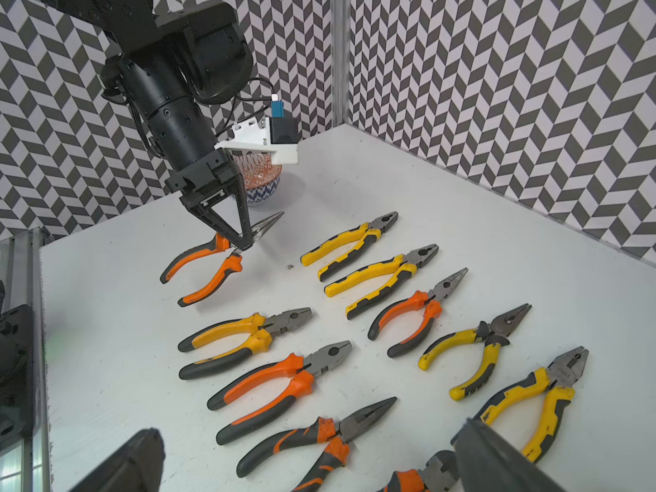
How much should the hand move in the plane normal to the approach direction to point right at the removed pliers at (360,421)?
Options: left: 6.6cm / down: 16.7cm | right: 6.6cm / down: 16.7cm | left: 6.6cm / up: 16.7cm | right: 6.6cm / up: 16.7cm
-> right: 6.6cm / down: 16.7cm
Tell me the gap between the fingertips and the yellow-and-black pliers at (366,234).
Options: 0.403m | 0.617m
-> 0.403m
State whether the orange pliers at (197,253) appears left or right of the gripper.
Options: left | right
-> left
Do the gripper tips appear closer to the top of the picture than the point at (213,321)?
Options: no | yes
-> no
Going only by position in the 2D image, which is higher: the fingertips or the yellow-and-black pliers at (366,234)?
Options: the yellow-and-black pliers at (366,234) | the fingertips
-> the yellow-and-black pliers at (366,234)
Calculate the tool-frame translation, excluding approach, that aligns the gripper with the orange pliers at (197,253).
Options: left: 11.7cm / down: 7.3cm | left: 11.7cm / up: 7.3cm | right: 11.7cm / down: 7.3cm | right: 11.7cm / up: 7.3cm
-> left: 11.7cm / down: 7.3cm
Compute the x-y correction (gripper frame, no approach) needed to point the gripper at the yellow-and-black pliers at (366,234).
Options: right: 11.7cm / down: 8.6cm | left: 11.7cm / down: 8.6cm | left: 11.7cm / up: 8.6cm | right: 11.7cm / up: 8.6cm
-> right: 11.7cm / down: 8.6cm
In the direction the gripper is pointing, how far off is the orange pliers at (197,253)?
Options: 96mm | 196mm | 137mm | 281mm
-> 281mm
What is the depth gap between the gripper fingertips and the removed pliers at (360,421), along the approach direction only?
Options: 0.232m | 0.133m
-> 0.133m
